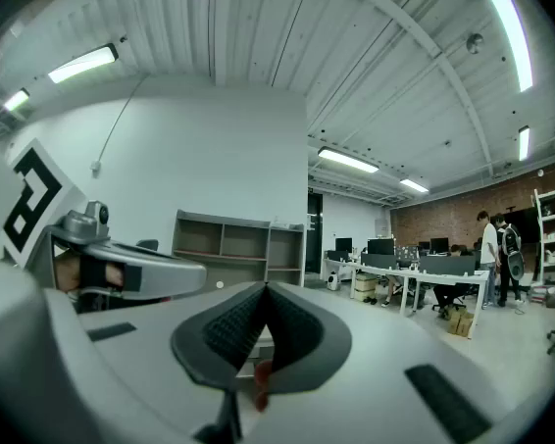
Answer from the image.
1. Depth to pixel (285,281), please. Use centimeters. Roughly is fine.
113 cm
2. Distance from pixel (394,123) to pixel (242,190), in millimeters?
2400 mm
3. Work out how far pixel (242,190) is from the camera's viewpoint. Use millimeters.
1092 mm
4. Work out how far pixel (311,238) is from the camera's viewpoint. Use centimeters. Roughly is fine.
425 cm
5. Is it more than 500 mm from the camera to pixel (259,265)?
Yep
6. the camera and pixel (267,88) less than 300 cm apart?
Yep
